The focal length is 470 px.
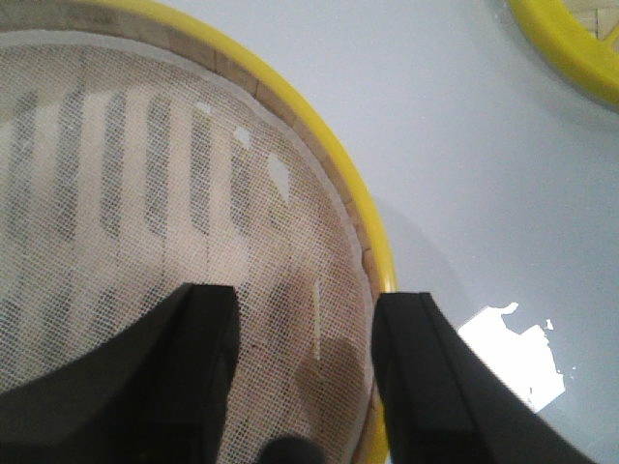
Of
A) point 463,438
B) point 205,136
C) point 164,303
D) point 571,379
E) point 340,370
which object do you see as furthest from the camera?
point 571,379

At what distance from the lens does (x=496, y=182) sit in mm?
262

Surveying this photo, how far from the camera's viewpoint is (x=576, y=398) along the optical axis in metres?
0.244

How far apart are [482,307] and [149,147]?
18.4 centimetres

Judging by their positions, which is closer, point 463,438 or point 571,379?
point 463,438

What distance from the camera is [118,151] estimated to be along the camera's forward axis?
7.00 inches

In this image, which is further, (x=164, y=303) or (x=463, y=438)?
(x=164, y=303)

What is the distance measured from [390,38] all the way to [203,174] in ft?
0.513

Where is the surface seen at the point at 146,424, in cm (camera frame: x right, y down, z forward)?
(-2.6, 3.4, 7.5)

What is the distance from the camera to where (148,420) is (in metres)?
0.076

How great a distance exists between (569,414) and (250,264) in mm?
187

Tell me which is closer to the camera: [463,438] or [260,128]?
[463,438]

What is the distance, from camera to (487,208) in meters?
0.260

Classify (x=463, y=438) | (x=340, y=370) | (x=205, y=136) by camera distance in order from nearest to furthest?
(x=463, y=438) → (x=340, y=370) → (x=205, y=136)

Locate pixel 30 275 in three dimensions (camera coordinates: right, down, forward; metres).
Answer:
(-0.098, 0.023, 0.168)

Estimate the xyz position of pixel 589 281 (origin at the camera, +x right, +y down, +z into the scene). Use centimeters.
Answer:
(14.8, 3.8, 25.3)

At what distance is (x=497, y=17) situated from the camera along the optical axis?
0.278 metres

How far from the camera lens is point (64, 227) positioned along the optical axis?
17.1cm

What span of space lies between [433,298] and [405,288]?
0.052 ft

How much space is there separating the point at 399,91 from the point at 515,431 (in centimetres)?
22.7

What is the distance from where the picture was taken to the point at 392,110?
0.269 meters

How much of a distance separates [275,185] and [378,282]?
0.178ft

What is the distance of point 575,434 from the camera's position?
24.1 cm
